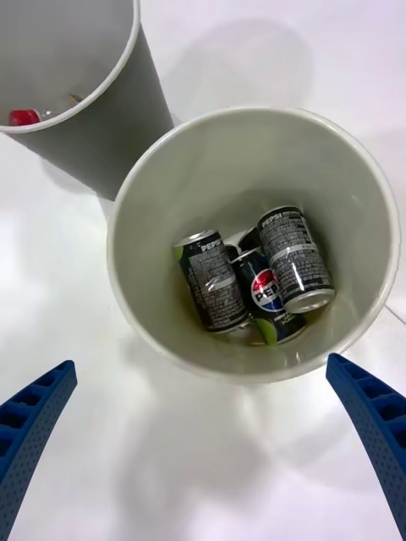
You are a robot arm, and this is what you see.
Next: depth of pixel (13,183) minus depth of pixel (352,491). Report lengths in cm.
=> Something like 19 centimetres.
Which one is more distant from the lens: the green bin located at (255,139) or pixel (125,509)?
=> It would be pixel (125,509).
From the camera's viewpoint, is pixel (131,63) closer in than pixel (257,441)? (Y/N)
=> Y
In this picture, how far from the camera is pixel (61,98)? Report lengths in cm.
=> Estimated at 44 centimetres.
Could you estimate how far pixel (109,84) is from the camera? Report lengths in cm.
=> About 29 centimetres.
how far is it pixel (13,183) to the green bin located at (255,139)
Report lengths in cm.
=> Just about 47 centimetres.
